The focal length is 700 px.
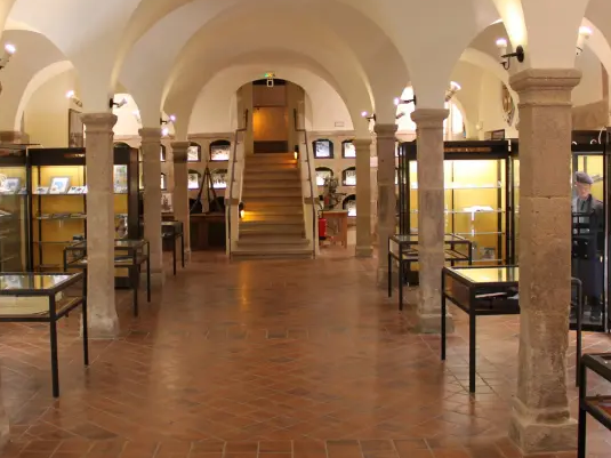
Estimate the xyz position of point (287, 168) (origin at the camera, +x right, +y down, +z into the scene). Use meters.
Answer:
(-0.60, -1.96, 22.53)

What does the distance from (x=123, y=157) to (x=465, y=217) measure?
19.8 ft

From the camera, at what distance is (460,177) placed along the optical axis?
11.7m

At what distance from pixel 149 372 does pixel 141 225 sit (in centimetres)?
619

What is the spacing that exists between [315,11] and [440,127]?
4.11m

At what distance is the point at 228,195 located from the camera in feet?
56.5

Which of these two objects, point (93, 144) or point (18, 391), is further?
point (93, 144)

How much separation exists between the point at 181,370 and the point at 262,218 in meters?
11.8

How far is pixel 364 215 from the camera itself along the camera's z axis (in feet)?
53.7

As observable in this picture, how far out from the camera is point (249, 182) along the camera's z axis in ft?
70.1

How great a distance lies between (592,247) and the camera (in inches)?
335

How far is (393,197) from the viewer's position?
12.7m

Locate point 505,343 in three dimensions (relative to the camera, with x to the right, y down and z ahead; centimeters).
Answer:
(230, 131, 821)

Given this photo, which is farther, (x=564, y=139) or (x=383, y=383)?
(x=383, y=383)

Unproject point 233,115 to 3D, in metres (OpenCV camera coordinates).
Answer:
(-2.52, -3.96, 24.22)

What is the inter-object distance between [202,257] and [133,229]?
4526 millimetres

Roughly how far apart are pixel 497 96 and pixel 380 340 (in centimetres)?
1166

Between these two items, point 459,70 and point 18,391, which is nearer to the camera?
point 18,391

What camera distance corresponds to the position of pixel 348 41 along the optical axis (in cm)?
1293

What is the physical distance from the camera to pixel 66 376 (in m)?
6.92

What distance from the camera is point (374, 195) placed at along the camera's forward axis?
24.1m

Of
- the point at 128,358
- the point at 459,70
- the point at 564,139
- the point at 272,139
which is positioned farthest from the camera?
the point at 272,139

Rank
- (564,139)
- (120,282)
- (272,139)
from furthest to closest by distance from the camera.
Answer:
(272,139) > (120,282) > (564,139)
